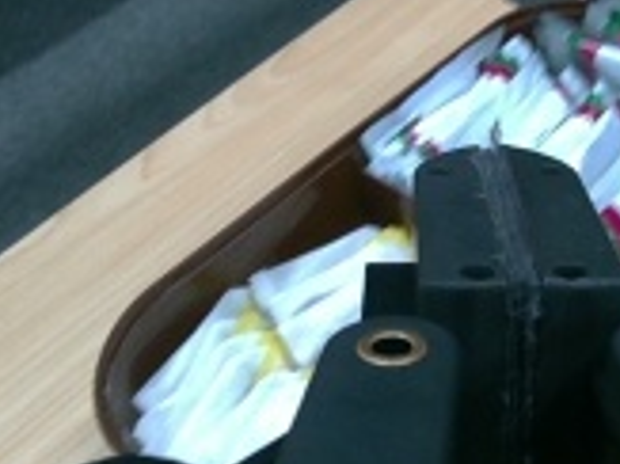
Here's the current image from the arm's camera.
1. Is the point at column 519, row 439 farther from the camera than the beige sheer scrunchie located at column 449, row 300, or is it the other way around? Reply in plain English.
I don't see any beige sheer scrunchie in this image.
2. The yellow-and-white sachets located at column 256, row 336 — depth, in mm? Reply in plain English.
It's about 288 mm away.
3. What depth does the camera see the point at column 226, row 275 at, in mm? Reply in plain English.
Approximately 290 mm.
